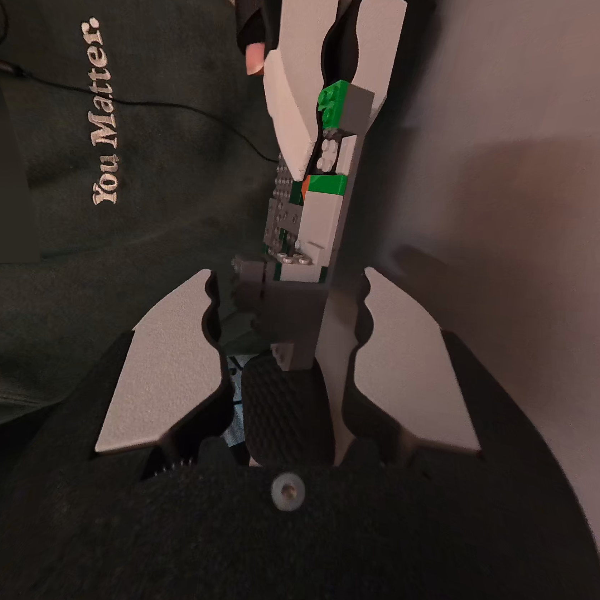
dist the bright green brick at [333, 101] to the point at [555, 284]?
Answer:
11.8cm.
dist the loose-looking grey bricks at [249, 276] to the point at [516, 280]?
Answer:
12.0cm.
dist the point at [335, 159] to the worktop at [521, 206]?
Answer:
8.8cm.
